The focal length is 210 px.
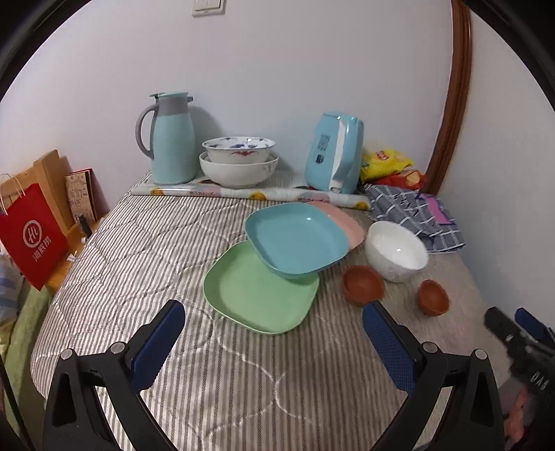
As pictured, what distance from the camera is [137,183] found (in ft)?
1.67

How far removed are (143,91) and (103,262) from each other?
1.636ft

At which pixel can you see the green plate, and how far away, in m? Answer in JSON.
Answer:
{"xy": [256, 295], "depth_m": 0.290}

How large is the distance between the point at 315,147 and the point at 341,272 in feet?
1.05

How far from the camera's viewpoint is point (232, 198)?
473 millimetres

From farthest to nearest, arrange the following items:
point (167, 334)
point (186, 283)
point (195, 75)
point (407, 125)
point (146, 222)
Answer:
point (407, 125) > point (195, 75) > point (146, 222) > point (186, 283) > point (167, 334)

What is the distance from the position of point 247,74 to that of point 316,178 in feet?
1.13

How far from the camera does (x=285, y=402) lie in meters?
0.19

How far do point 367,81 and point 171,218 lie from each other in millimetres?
637

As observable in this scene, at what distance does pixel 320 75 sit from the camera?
17.41 inches

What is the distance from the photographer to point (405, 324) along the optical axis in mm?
267

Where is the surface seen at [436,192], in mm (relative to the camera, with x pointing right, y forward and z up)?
(614, 619, 185)

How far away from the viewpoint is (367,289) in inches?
12.03

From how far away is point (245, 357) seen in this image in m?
0.22

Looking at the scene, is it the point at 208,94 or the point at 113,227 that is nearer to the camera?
the point at 113,227

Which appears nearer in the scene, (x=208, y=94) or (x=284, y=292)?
(x=284, y=292)

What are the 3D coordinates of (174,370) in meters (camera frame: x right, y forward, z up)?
(-0.118, 0.198, -0.152)

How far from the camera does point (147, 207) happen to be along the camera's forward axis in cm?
42.6
